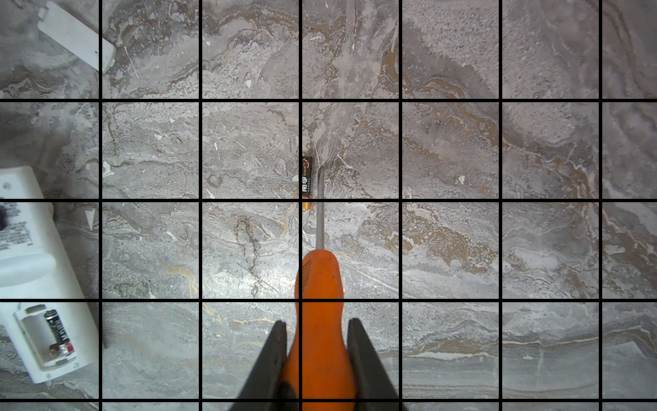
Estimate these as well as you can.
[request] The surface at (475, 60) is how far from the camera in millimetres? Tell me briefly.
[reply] The depth at the surface at (475, 60) is 184mm.
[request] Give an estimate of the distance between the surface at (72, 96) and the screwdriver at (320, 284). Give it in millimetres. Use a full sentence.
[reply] Measured point to point, the surface at (72, 96) and the screwdriver at (320, 284) are 280mm apart.
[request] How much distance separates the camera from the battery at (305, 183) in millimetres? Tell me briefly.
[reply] The battery at (305, 183) sits 197mm from the camera.
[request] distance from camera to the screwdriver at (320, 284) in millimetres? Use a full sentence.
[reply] The distance from the camera to the screwdriver at (320, 284) comes out to 94mm.
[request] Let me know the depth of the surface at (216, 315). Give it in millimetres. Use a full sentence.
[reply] The surface at (216, 315) has a depth from the camera of 226mm.
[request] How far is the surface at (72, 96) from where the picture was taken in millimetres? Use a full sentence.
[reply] The range from the camera to the surface at (72, 96) is 210mm.
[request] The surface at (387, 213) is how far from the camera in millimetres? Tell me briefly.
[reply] The surface at (387, 213) appears at a camera distance of 203mm.
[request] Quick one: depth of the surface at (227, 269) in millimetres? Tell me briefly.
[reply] From the lens, the surface at (227, 269) is about 220mm away.
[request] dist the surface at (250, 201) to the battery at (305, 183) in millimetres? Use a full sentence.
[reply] The vector from the surface at (250, 201) to the battery at (305, 183) has a length of 54mm.
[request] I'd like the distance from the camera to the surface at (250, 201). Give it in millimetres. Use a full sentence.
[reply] Seen from the camera, the surface at (250, 201) lies at a depth of 210mm.
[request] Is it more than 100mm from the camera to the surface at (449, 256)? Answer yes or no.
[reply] Yes
